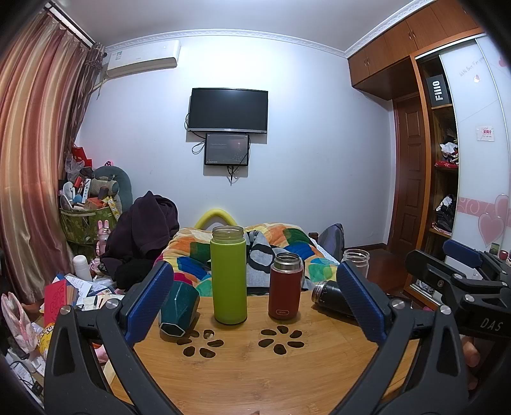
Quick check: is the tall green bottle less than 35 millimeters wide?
no
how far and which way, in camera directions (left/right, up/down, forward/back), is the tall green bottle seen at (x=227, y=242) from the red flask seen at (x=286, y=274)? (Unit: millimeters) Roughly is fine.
98 left / 60 up / 17 back
